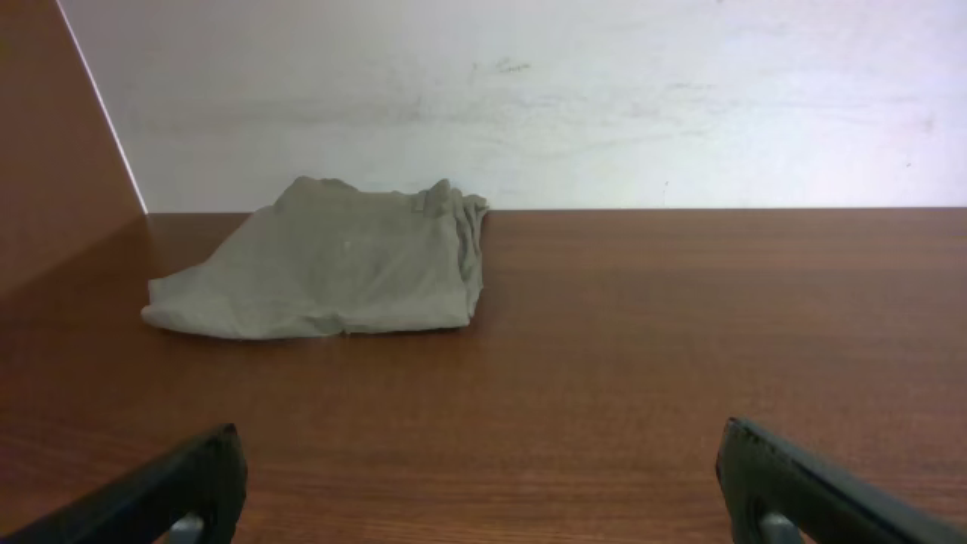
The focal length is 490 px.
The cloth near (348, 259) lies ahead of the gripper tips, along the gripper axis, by 352 millimetres.
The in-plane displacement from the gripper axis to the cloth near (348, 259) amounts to 130 millimetres to the left and 120 millimetres down.
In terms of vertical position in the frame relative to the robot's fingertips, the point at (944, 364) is further up.
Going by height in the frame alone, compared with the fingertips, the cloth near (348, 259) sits higher.
